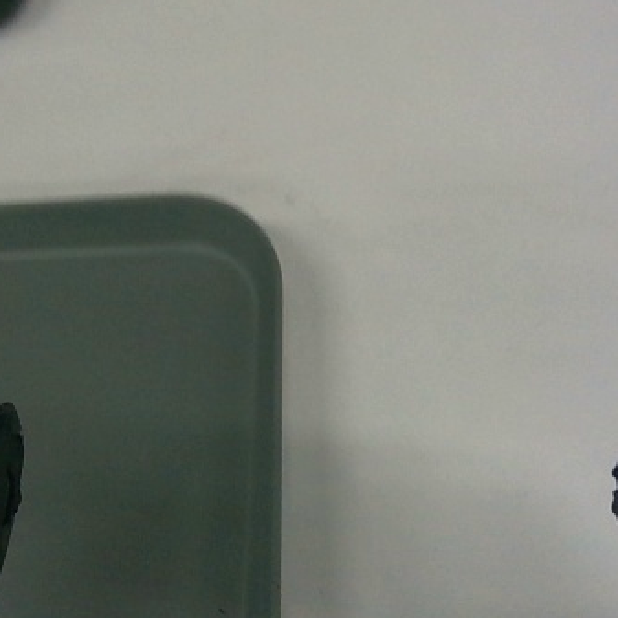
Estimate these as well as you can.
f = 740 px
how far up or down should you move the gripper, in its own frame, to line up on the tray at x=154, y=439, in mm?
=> The gripper should go 70 mm down.
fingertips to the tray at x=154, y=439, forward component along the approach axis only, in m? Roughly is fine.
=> Roughly 0.07 m.
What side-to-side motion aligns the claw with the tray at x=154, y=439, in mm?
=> Roughly 36 mm to the left.
